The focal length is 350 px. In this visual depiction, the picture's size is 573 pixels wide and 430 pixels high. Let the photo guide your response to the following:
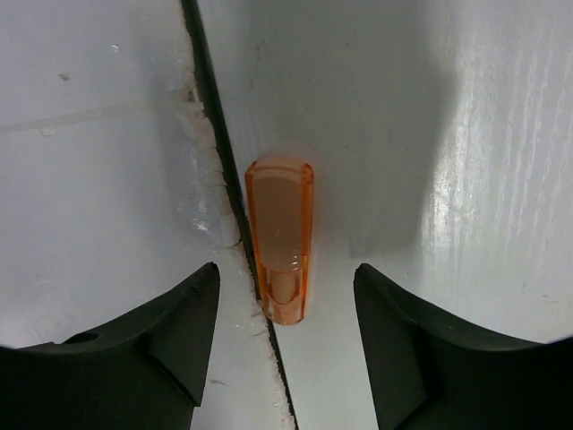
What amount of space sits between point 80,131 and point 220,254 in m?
0.082

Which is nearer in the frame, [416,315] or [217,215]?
[416,315]

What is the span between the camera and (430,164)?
13.1 centimetres

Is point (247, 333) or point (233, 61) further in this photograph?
point (247, 333)

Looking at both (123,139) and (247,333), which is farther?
(247,333)

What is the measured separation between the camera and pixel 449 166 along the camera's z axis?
130 millimetres

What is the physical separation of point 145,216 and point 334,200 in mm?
89

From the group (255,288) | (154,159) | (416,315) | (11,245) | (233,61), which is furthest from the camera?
(11,245)

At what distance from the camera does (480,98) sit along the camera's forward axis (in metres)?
0.118

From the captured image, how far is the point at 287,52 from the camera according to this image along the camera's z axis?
12.4 cm

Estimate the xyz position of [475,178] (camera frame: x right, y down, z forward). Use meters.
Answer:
(0.068, -0.015, 0.130)

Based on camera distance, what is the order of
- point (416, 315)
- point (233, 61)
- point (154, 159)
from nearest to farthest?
point (416, 315) → point (233, 61) → point (154, 159)

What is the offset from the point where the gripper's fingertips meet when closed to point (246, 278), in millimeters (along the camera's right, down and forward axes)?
(-20, 7, 22)

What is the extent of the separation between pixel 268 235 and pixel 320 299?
48 mm

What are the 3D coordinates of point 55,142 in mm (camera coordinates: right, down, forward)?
(-107, -34, 157)

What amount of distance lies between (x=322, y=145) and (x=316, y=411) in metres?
0.167

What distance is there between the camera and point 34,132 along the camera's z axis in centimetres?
15.7

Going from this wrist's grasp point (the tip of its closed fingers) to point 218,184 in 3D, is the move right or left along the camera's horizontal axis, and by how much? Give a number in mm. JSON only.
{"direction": "left", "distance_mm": 29}

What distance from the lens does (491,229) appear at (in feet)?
0.453

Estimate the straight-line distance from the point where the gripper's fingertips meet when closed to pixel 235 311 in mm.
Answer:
51

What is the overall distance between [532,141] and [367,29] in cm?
6.9

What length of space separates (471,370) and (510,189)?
0.321 feet

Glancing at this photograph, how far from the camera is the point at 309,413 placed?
217mm

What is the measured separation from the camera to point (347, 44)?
0.119 meters

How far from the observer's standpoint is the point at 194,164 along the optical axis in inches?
5.80

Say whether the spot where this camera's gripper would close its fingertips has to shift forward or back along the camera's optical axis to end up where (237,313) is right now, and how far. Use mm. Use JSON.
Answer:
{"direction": "forward", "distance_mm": 34}

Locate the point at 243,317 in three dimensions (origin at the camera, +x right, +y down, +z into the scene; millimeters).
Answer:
(-26, 51, 184)
